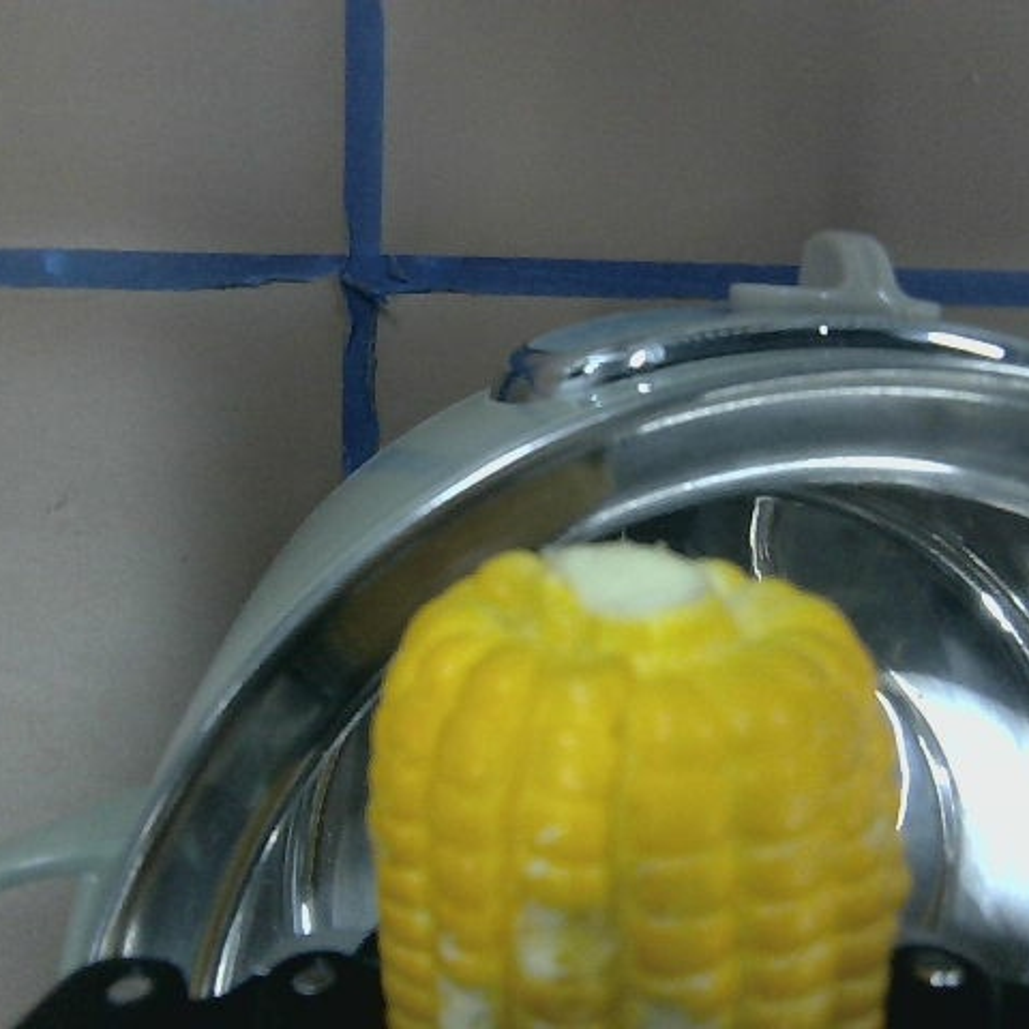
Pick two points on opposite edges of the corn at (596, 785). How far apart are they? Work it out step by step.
True span ≈ 6.1 cm
Edge pixels: (369, 785), (897, 785)
Apparent span = 897 - 369 = 528 px
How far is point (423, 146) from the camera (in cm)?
25.1
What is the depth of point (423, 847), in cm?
10.9
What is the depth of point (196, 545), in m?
0.255
